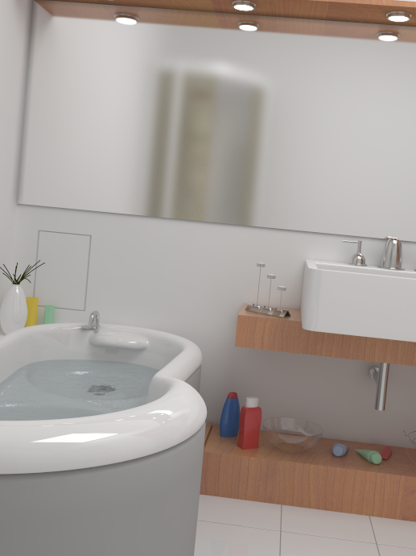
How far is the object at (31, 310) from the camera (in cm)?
312.3
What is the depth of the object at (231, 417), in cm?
296.4
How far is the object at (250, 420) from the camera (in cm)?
284.1
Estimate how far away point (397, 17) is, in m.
2.80
